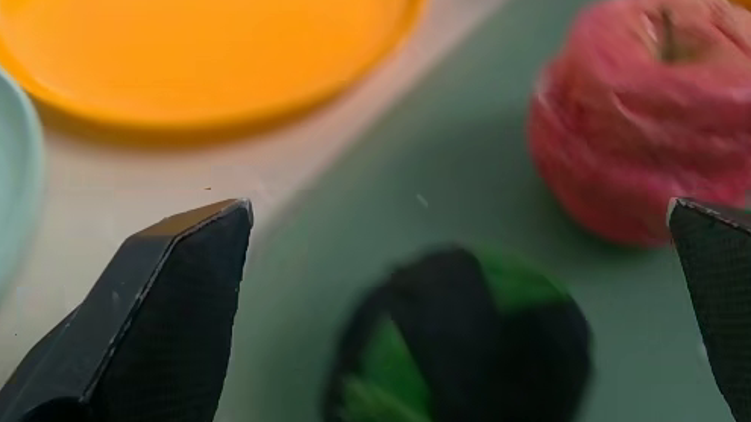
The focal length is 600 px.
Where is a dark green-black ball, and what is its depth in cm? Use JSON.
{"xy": [457, 381], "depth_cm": 11.3}
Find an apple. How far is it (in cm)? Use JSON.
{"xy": [663, 97], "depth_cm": 15.3}
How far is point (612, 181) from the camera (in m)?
0.167
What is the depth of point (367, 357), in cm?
12.1
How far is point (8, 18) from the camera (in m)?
0.262
